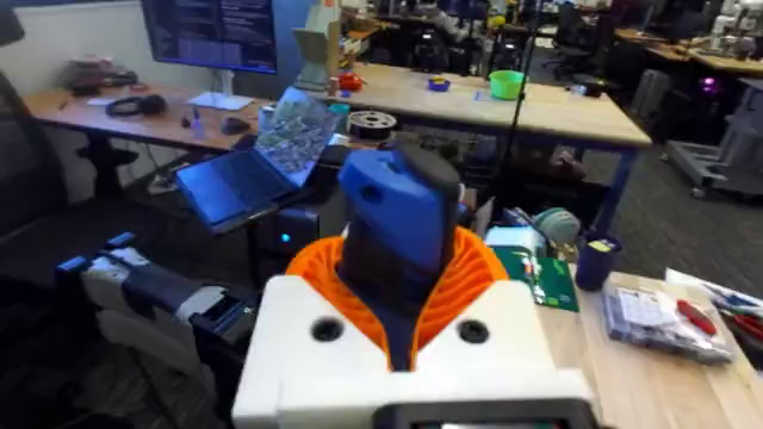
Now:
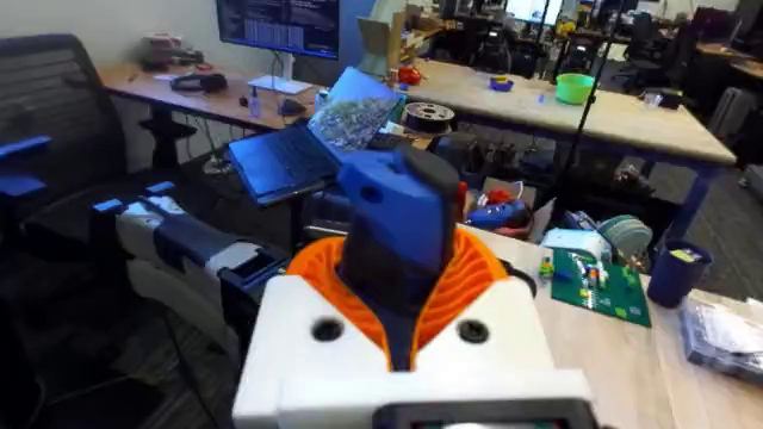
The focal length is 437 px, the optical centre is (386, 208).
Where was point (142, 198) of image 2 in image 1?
[105, 252]
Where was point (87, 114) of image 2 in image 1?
[18, 149]
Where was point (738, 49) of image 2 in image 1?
[652, 32]
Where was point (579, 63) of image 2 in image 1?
[510, 60]
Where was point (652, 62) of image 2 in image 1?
[578, 48]
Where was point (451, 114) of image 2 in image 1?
[393, 121]
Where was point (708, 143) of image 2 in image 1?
[628, 129]
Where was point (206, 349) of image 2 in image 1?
[173, 374]
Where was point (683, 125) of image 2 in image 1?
[606, 113]
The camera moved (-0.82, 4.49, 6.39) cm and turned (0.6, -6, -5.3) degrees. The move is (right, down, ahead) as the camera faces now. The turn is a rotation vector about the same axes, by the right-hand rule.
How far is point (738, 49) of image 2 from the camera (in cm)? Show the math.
Match in image 1: (652, 32)
Lens distortion: small
Corrected for the turn = (652, 32) rotated by (-0.6, 6, 5.3) degrees = (735, 53)
Disparity in y = 53 - 49 = 4 px, too small to triangulate
Estimated depth ≈ 569.2 cm
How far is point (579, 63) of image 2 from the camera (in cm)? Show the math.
Match in image 1: (510, 60)
Lens distortion: small
Corrected for the turn = (510, 60) rotated by (-0.6, 6, 5.3) degrees = (574, 74)
Disparity in y = 74 - 63 = 11 px
Pixels from centre = 74 - 208 = -134 px
Depth = (focal length * move down - pixels from centre * move ahead) / disparity = (437 * 4.49 - (-134) * 6.39) / 11 = (1962.13 - (-856.26)) / 11 = 2818.39 / 11 = 256.2 cm
